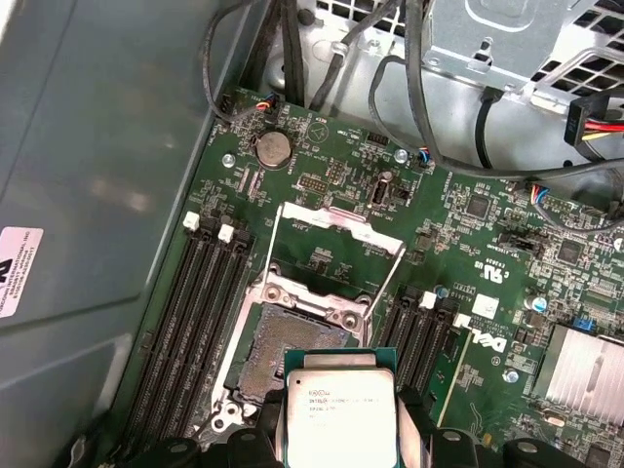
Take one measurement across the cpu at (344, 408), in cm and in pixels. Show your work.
Physical span: about 4.3 cm
Edges: (281, 408), (397, 408)
Apparent span = 397 - 281 = 116 px
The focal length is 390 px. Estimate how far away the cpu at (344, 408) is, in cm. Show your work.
Distance from the camera = focal length * physical span / apparent span = 390 * 4.3 / 116 = 14.5 cm
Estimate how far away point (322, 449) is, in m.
0.140
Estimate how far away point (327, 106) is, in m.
0.241
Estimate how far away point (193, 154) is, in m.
0.221
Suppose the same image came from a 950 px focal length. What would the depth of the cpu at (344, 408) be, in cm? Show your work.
Distance from the camera = focal length * physical span / apparent span = 950 * 4.3 / 116 = 35.2 cm
